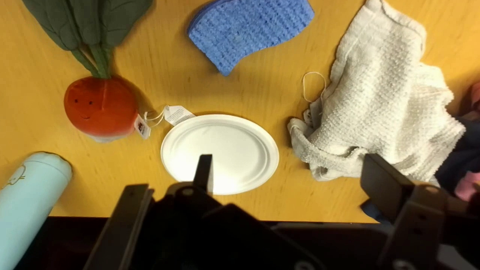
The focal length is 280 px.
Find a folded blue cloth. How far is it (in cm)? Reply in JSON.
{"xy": [251, 27], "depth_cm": 24.9}
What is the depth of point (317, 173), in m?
0.378
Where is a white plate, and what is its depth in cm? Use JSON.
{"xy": [225, 150], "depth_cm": 39.3}
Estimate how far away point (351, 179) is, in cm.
42.9
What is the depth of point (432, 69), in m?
0.288
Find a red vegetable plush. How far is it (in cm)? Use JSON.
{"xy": [101, 107], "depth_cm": 28.9}
